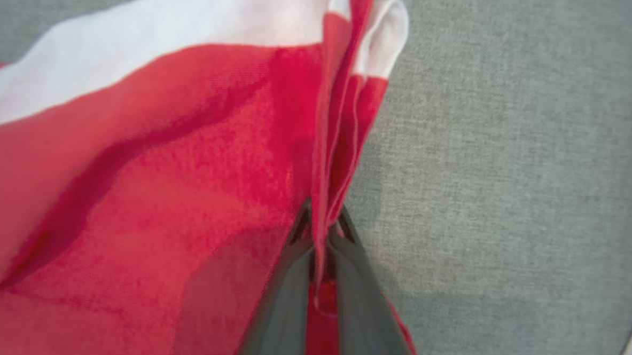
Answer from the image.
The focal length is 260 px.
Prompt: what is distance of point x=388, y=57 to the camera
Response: Approx. 0.099 metres

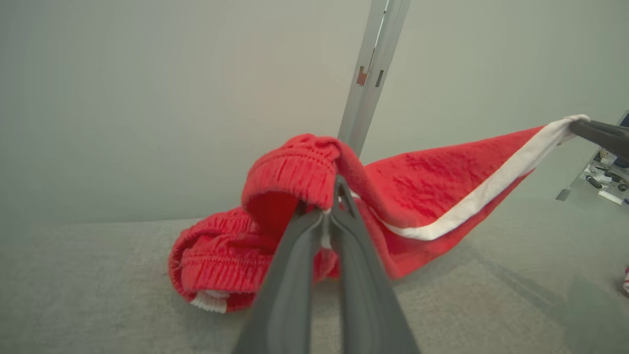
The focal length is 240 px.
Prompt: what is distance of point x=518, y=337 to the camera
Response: Approx. 0.181 metres

